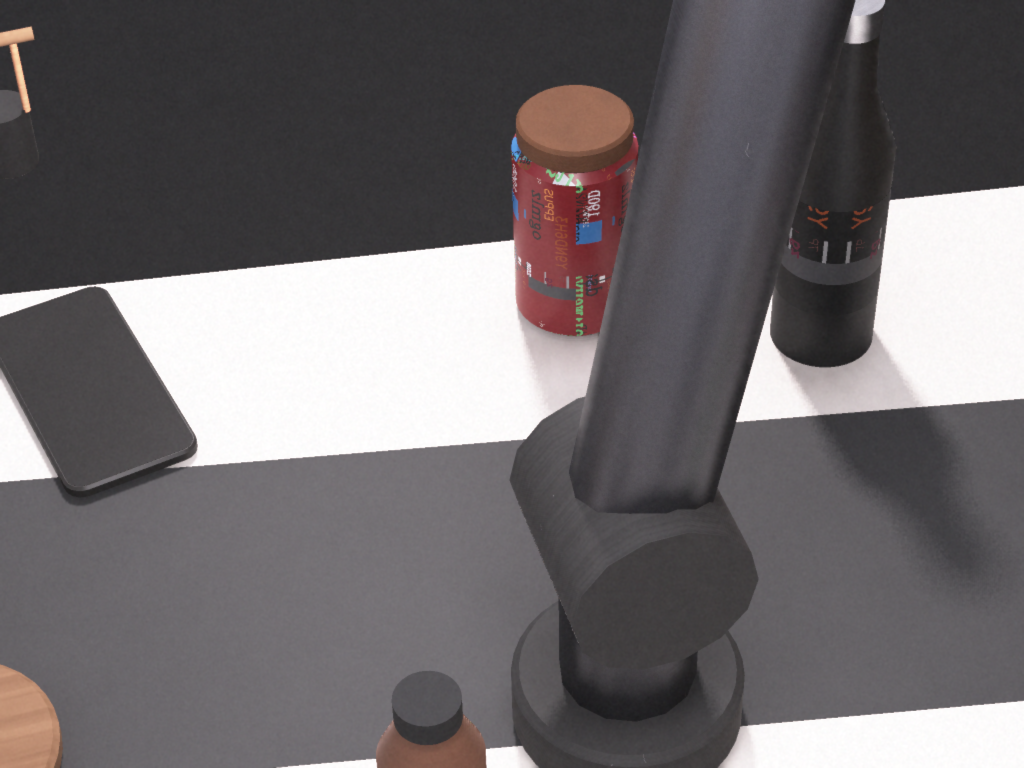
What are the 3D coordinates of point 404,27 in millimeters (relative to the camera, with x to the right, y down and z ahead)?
(-147, -487, 2993)

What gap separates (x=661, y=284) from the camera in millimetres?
867

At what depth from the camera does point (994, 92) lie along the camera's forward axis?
112.47 inches

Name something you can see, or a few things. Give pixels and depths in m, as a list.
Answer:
- phone (91, 392): 1.247 m

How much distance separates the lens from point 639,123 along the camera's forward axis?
2.82 metres

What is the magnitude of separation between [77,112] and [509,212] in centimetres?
60.8

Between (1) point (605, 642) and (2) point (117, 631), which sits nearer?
(1) point (605, 642)

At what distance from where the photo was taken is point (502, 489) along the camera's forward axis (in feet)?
3.93

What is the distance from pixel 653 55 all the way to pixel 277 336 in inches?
67.88

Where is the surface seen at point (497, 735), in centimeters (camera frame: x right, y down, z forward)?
(-0.7, 17.3, 107.6)

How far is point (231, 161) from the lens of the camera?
9.134 ft

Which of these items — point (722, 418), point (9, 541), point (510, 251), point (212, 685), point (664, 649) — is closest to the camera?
point (722, 418)

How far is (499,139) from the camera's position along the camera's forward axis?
2806mm

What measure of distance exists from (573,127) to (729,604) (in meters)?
0.34

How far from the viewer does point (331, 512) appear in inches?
46.72

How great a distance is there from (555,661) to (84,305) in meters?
0.41

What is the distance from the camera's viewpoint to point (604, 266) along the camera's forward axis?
4.089 feet

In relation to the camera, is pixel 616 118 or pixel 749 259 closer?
pixel 749 259
